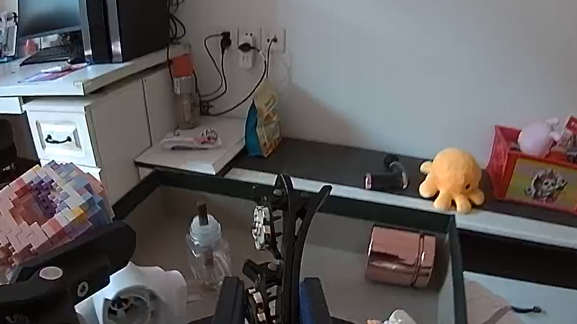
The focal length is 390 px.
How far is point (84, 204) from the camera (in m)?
0.132
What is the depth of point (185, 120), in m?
1.325
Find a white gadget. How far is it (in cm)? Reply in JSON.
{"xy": [144, 317], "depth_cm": 15.4}
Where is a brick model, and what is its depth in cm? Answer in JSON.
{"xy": [44, 217], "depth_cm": 12.6}
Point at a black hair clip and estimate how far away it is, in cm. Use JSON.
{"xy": [285, 254], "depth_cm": 12.9}
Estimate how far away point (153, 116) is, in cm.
120.8
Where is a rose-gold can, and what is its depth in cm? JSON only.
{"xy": [401, 257], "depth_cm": 27.4}
